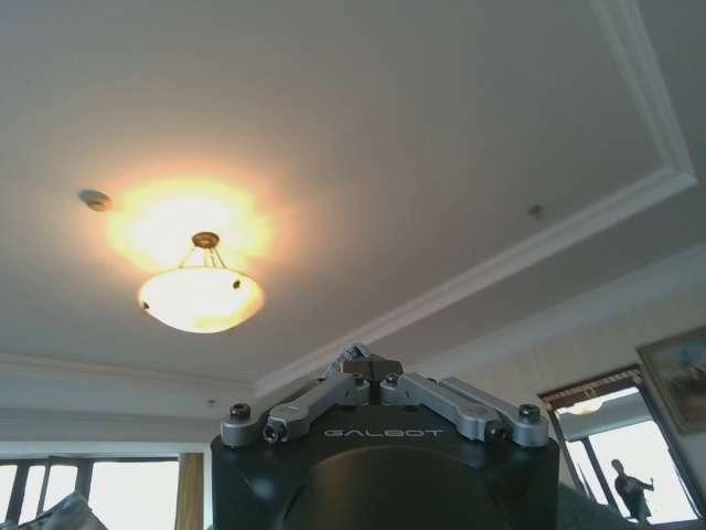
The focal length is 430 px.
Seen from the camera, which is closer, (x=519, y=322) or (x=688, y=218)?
(x=688, y=218)

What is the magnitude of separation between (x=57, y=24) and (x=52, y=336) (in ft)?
7.520

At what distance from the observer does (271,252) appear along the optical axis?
8.126ft

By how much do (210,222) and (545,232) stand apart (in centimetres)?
202.4

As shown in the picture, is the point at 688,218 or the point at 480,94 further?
the point at 688,218

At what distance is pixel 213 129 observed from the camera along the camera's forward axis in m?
1.718

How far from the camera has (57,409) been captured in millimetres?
3764

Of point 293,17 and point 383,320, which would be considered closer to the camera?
point 293,17

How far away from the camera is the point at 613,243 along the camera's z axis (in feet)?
8.973

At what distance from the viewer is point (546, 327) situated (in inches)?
140.57

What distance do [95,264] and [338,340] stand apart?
198.4 centimetres

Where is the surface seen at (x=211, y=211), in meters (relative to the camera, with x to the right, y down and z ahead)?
(-0.667, -0.272, 2.112)

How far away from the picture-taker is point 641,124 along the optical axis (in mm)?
2040

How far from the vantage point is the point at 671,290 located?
304.8 centimetres

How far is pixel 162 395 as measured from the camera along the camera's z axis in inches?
153.30

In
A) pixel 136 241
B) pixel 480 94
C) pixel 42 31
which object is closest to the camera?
pixel 42 31

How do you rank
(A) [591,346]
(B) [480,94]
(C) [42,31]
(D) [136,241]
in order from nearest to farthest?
(C) [42,31]
(B) [480,94]
(D) [136,241]
(A) [591,346]

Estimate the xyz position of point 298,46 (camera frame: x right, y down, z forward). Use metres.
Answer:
(-0.169, -0.757, 1.479)

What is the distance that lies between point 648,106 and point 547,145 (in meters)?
0.428

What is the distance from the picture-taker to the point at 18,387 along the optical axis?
3.246 m

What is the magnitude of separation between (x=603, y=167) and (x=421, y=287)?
136.0 cm

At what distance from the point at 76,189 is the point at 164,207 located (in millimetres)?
365

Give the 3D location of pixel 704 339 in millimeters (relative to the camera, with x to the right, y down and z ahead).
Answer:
(2375, 484, 2843)
